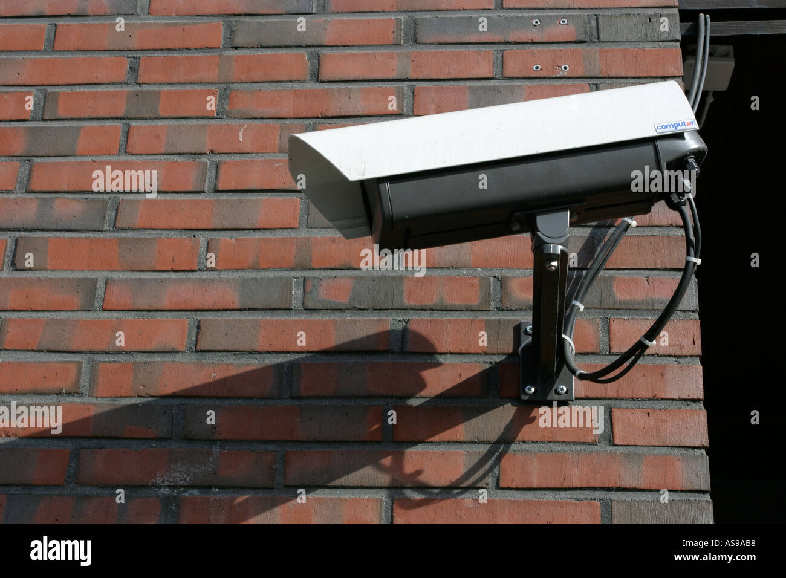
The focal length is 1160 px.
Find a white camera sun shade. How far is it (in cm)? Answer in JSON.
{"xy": [474, 144], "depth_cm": 109.9}
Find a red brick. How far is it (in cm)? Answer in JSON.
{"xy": [626, 385], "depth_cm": 131.8}
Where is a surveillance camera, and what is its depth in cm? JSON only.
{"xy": [497, 166], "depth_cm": 110.3}
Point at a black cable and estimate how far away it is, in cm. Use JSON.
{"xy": [657, 323], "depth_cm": 117.0}
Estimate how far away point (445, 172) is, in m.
1.099
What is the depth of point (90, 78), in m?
1.494
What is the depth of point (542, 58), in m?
1.447
